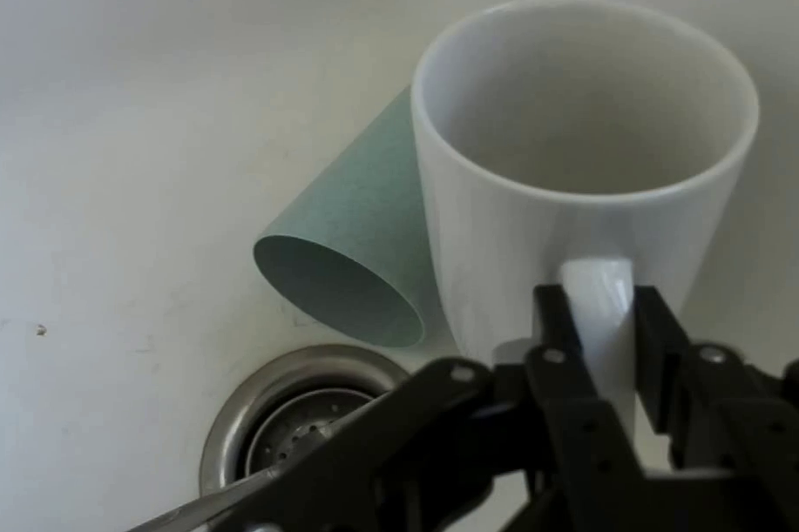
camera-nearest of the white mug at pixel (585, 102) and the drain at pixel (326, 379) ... The white mug.
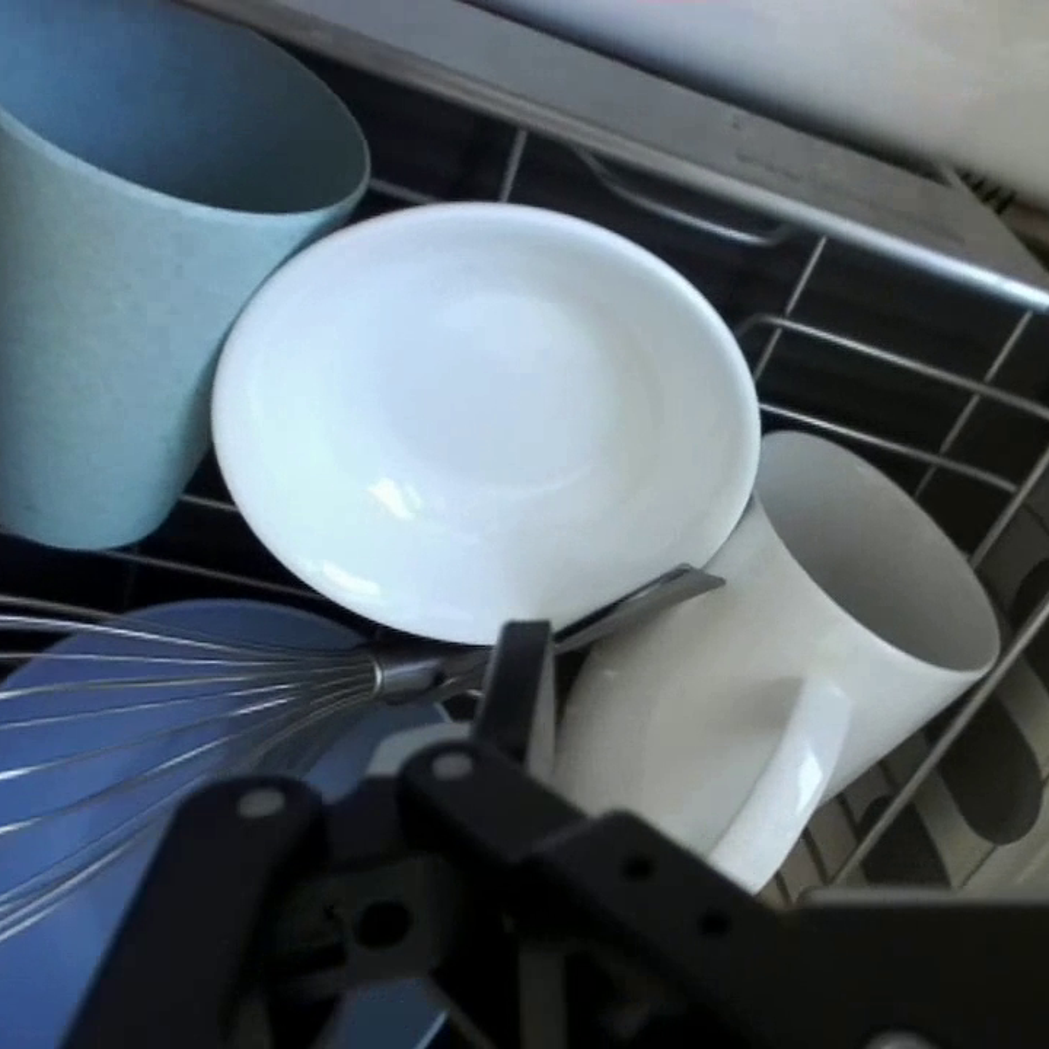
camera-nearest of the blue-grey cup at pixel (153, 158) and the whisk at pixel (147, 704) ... The blue-grey cup.
